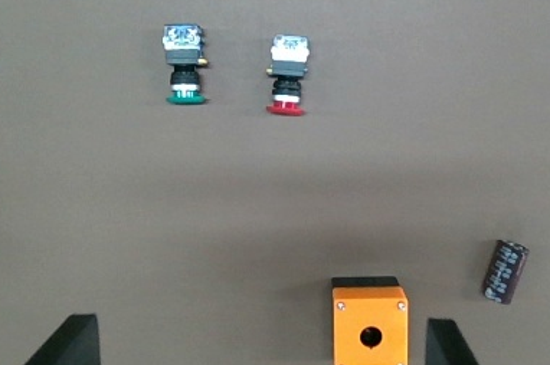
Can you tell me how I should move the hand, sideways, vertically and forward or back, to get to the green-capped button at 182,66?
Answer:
10.8 cm to the left, then 7.7 cm up, then 40.8 cm forward
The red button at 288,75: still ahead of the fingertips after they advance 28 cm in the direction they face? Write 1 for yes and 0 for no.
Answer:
1
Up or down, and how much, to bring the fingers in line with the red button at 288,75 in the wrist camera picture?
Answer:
6.8 cm up
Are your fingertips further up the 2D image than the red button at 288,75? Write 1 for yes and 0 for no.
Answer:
0
